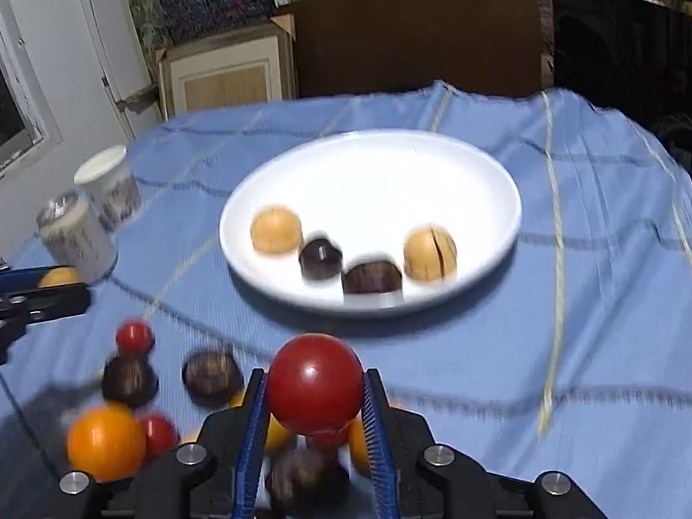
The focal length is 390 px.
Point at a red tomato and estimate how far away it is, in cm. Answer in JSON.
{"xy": [314, 383], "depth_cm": 10.8}
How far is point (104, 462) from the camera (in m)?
0.17
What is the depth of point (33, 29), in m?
0.93
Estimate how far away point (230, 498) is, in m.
0.06
